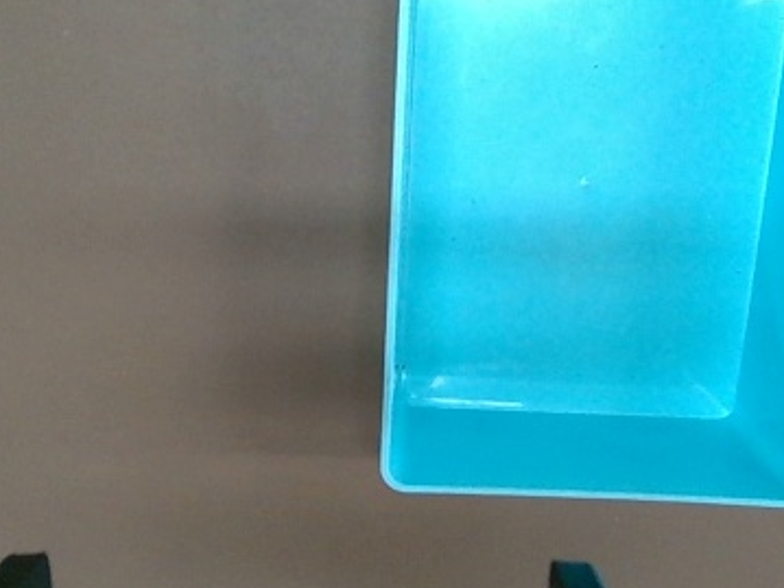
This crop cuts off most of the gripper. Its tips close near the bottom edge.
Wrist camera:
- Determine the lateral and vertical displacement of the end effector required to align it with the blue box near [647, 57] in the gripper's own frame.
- 184 millimetres right / 148 millimetres up
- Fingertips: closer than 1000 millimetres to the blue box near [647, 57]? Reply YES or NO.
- YES
